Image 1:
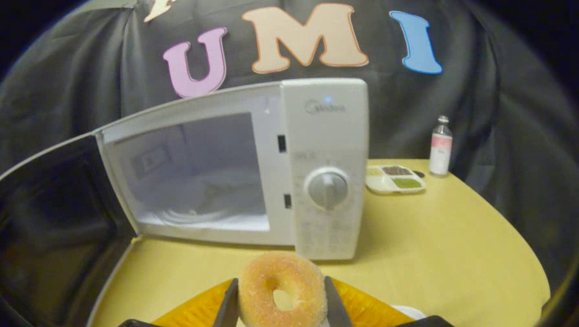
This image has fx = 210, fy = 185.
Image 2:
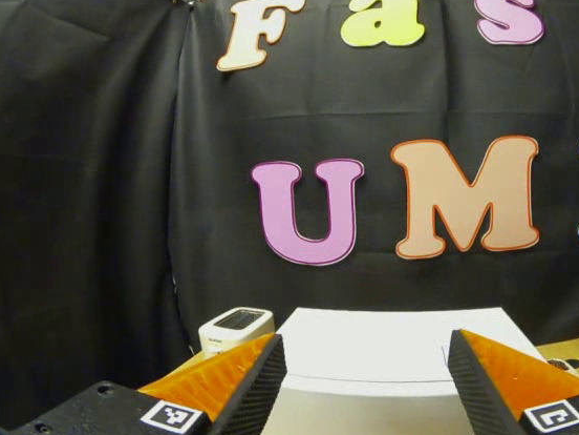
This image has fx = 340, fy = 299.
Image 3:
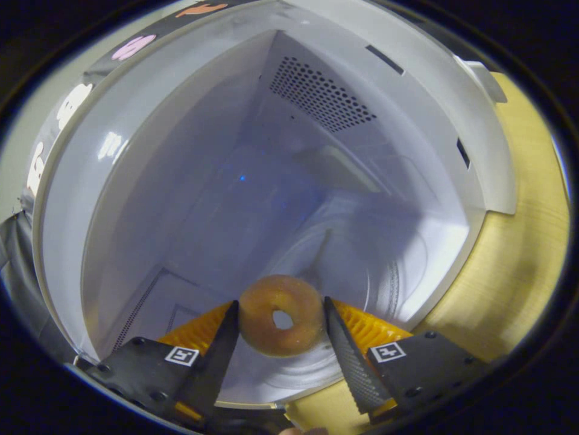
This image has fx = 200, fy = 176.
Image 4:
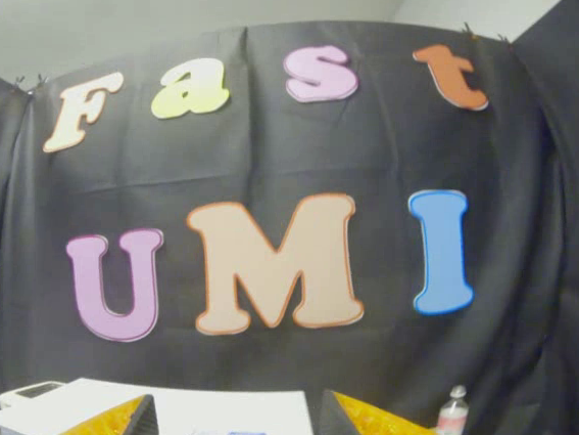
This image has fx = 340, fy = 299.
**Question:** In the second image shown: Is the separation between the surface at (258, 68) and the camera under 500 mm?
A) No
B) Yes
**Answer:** A)

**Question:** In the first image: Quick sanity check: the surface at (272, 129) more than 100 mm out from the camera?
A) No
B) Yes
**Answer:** B)

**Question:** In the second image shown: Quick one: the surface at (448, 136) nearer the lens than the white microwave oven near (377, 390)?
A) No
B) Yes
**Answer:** A)

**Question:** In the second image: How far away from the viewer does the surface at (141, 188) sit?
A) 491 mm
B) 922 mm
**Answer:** B)

